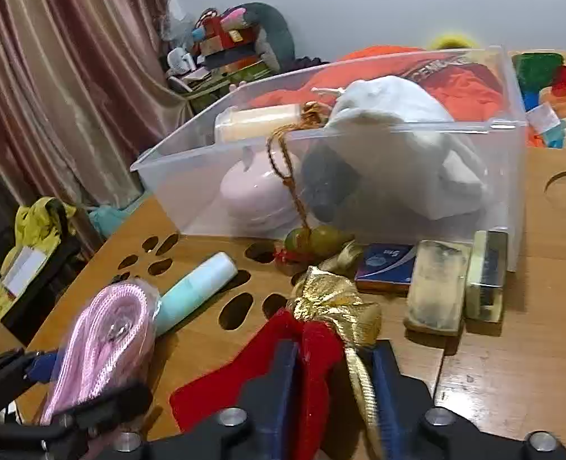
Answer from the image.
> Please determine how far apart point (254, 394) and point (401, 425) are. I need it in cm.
Taking depth into account, point (254, 394) and point (401, 425) are 3.9 centimetres apart.
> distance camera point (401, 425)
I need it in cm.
The range from the camera to point (401, 425) is 6.7 centimetres.
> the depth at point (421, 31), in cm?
Point (421, 31) sits 143.2 centimetres from the camera.
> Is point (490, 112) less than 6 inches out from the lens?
no
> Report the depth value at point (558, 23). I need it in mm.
In this image, the depth of point (558, 23) is roughly 997 millimetres.
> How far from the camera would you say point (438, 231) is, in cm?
Measured from the camera, point (438, 231) is 15.9 centimetres away.
